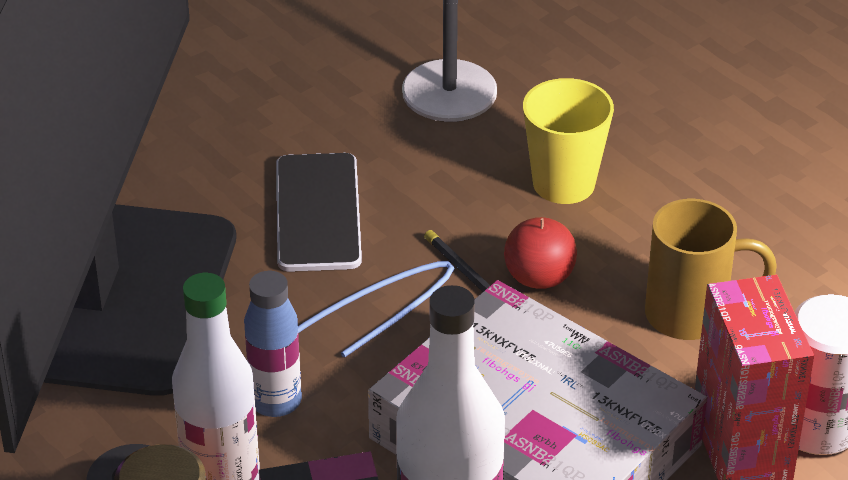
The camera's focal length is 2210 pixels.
Estimate how far from the lens the pencil at (x=456, y=260) is. Around 1.93 m.
Estimate how far from the lens the monitor at (x=67, y=197) is. Around 1.71 m.
Estimate how far from the lens the bottle at (x=273, y=345) is. Around 1.75 m.
Estimate how far from the lens the spot at pixel (x=830, y=227) is. Around 1.98 m.
Estimate how far from the lens the spot at pixel (x=794, y=300) is. Around 1.91 m.
